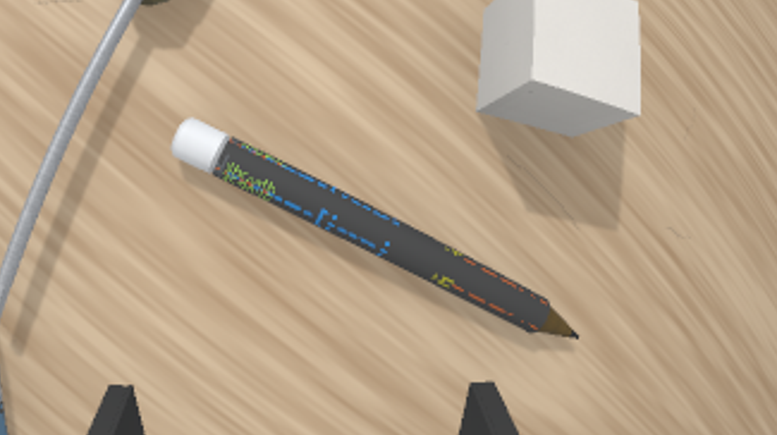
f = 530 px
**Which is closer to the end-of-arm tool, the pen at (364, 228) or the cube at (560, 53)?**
The pen

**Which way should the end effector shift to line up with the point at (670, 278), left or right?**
Right

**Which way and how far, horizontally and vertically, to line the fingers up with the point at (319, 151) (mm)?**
Right: 5 mm, up: 44 mm

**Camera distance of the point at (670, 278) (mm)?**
129 mm

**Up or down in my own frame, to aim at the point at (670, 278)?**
Up

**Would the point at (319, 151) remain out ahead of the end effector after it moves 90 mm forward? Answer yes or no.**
No

